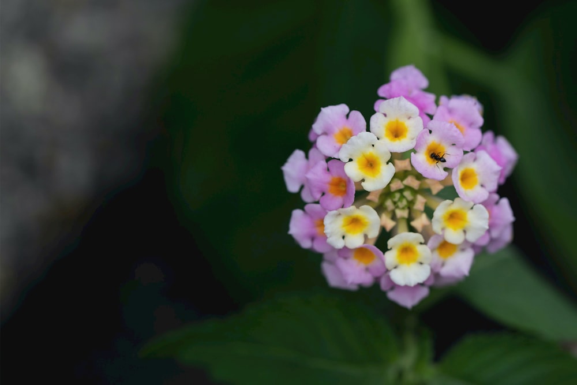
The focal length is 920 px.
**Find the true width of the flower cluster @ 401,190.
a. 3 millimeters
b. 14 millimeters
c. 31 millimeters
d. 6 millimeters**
c.

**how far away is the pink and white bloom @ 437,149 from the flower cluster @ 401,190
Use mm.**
9 millimeters

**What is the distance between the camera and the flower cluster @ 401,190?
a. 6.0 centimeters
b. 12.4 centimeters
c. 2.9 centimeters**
b.

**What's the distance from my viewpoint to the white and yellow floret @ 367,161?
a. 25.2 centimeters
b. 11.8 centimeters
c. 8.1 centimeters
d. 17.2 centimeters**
b.

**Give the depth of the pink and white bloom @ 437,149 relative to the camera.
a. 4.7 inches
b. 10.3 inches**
a.

